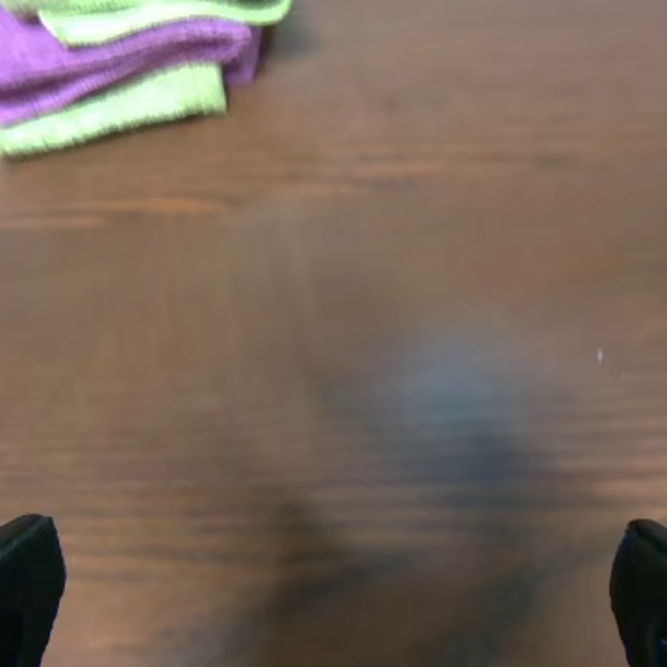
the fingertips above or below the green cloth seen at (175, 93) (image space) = below
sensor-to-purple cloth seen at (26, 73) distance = 12.2 inches
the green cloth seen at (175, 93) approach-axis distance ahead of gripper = 11.5 inches
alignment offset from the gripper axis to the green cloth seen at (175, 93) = left 3.4 inches and up 1.8 inches
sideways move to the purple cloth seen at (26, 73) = left 6.2 inches
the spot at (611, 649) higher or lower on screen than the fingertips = lower
